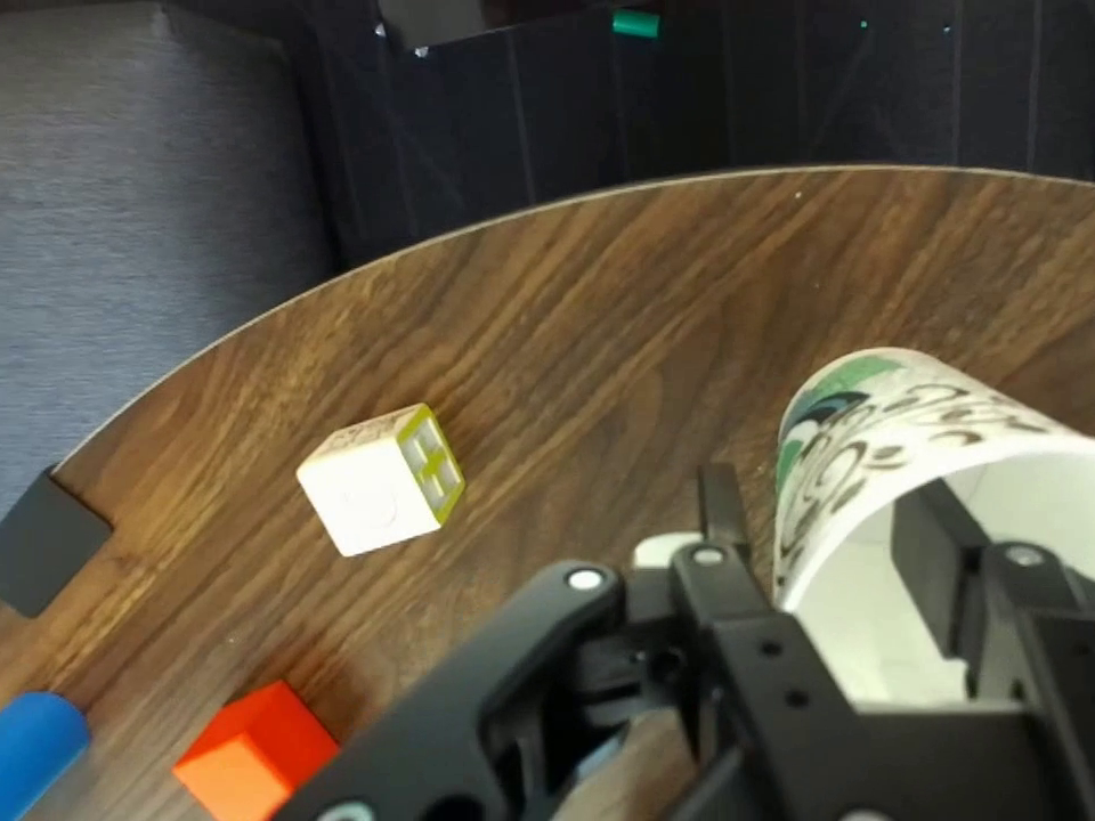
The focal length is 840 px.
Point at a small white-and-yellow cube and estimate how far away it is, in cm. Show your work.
Pixel: (373, 490)
Endpoints: (313, 507), (454, 457)
Span in the image = √((454 − 313)² + (507 − 457)²) = 150 px
Real span ≈ 4.1 cm
Depth = focal length × real span ÷ span in the image = 840 × 4.1 ÷ 150 = 23.0 cm
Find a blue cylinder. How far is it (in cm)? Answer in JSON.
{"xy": [3, 759], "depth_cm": 26.7}
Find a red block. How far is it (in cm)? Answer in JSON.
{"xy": [253, 746], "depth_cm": 26.1}
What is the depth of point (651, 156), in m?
1.149
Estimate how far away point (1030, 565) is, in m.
0.125
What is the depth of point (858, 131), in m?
1.138
